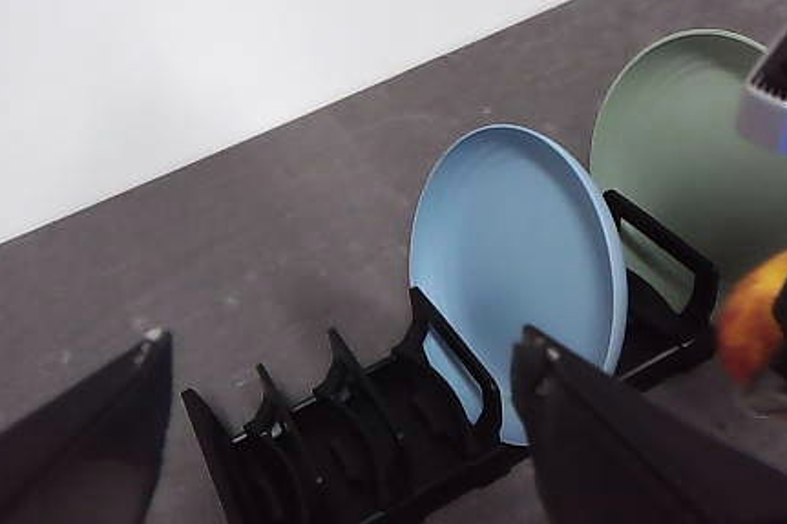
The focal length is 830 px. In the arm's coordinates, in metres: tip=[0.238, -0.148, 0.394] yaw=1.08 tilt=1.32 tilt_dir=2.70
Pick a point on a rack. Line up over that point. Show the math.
Rack: pixel (367, 451)
Going straight down, the gripper lands: below the picture
Error right in the picture ≈ -0.051 m
Error up in the picture ≈ 0.259 m
Picture right, in the arm's axes = (cos(yaw), sin(yaw)) = (cos(1.08), sin(1.08)) = (0.471, 0.882)
Picture up, in the arm's axes = (-sin(yaw), cos(yaw)) = (-0.882, 0.471)
Move = error right × picture right + error up × picture up = -0.051 × (0.471, 0.882) + 0.259 × (-0.882, 0.471) = (-0.252, 0.077) m
New position = tip + move = (0.238, -0.148) + (-0.252, 0.077) = (-0.014, -0.071) m
Distance to move = √((-0.252)² + 0.077²) = 0.264 m
Lined up to begin with (within 0.02 m)? 0.264 ≥ 0.02, so no
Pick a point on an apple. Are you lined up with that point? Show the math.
Apple: pixel (749, 320)
Going straight down, the gripper lands: below the picture
Error right in the picture ≈ 0.130 m
Error up in the picture ≈ 0.140 m
Picture right, in the arm's axes = (cos(yaw), sin(yaw)) = (cos(1.08), sin(1.08)) = (0.471, 0.882)
Picture up, in the arm's axes = (-sin(yaw), cos(yaw)) = (-0.882, 0.471)
Move = error right × picture right + error up × picture up = 0.130 × (0.471, 0.882) + 0.140 × (-0.882, 0.471) = (-0.062, 0.181) m
New position = tip + move = (0.238, -0.148) + (-0.062, 0.181) = (0.176, 0.033) m
Distance to move = √((-0.062)² + 0.181²) = 0.191 m
Lined up (within 0.02 m)? 0.191 ≥ 0.02, so no
